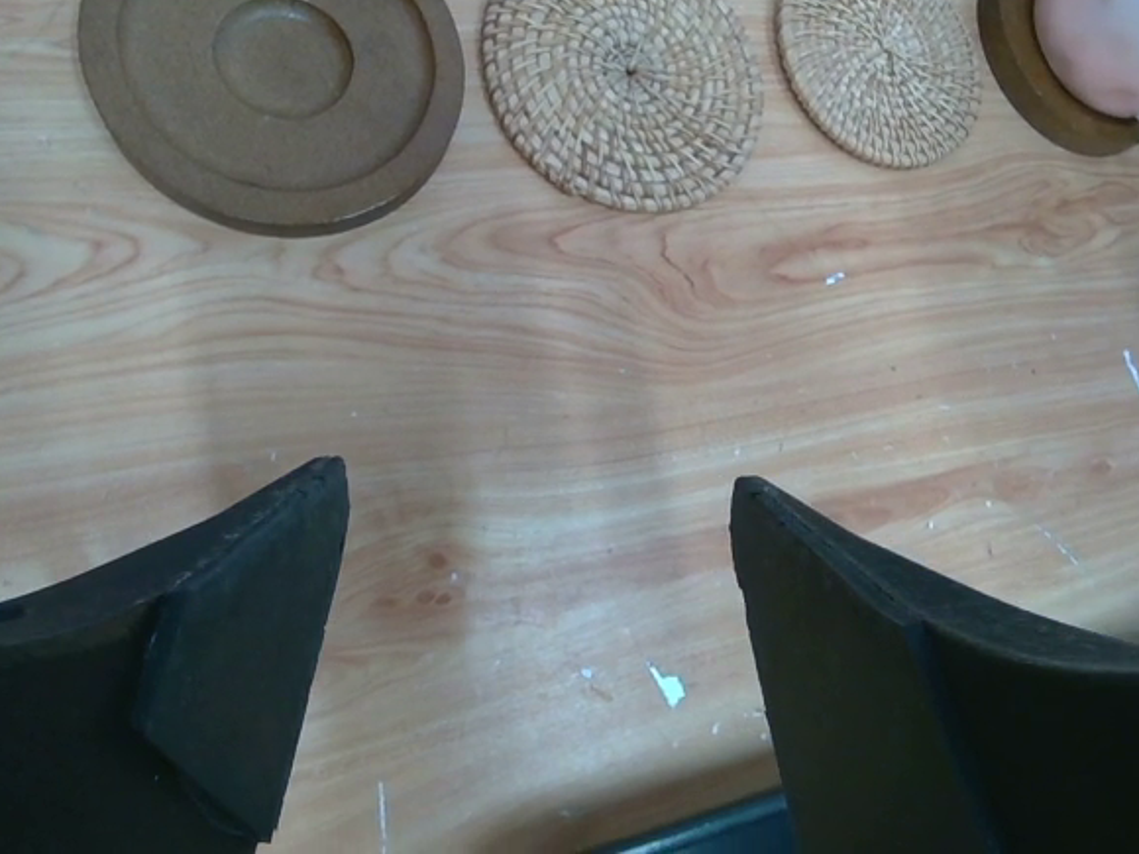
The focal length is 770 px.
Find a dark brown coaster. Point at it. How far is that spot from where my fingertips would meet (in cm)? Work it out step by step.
Where the fingertips would meet: at (536, 485), depth ~ 14.9 cm
Dark brown coaster: at (273, 57), depth ~ 23.2 cm
Ahead = object depth - fingertip depth = 23.2 - 14.9 = 8.3 cm
Right of the fingertips ~ -8.0 cm
Down from the fingertips ~ -11.9 cm
Total distance = sqrt(ahead**2 + right**2 + down**2) = sqrt(8.3**2 + (-8.0)**2 + (-11.9)**2) = 16.6 cm
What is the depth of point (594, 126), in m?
0.26
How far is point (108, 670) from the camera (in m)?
0.07
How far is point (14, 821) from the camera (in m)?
0.06
